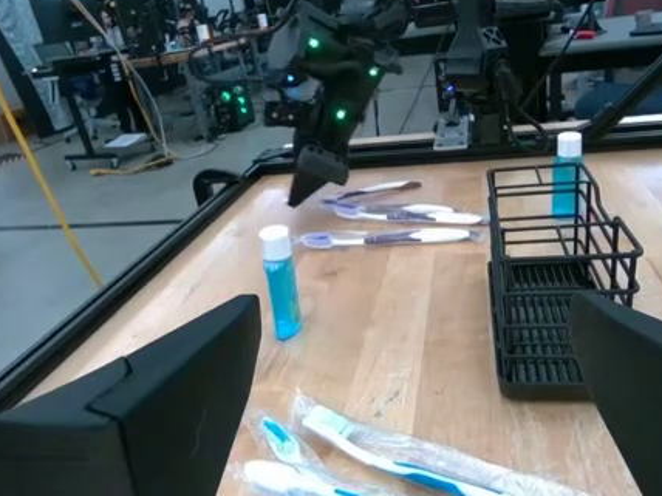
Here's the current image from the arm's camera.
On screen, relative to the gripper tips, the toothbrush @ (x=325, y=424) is lower.
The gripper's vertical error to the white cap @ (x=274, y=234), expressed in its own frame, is 8.5 cm down.
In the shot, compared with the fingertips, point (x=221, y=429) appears lower.
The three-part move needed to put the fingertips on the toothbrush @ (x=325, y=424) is 3.6 cm to the left, 17.1 cm down and 15.5 cm forward.
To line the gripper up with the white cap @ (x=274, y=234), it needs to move 8.2 cm to the left.
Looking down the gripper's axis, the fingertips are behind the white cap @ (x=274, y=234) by 26.4 cm.
